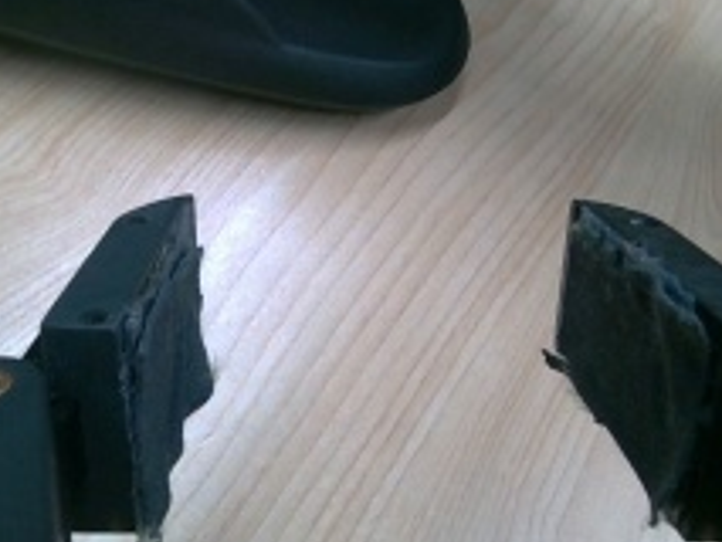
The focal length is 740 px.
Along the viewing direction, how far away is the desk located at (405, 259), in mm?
Looks like 222 mm.
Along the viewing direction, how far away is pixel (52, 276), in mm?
Looks like 180 mm.
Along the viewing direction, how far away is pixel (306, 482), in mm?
Looks like 178 mm.
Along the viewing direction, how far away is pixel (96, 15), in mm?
Looks like 195 mm.
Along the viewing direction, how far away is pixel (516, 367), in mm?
Looks like 217 mm.
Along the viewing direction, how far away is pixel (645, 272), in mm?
Looks like 88 mm.
